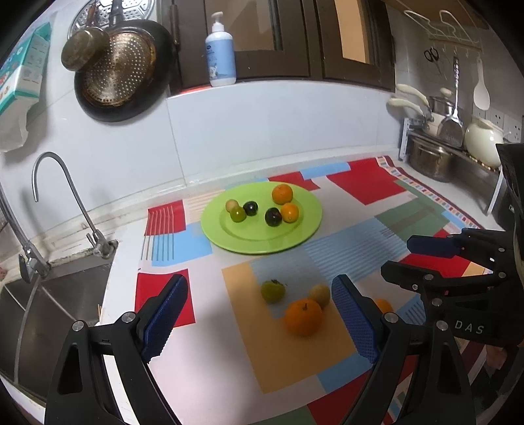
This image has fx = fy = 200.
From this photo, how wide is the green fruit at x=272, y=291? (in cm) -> I'd say 2.9 cm.
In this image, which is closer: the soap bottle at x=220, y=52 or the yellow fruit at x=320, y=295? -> The yellow fruit is closer to the camera.
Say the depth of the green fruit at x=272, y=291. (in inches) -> Around 8.6 in.
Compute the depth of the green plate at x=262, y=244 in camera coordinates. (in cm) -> It's about 29.8 cm away.
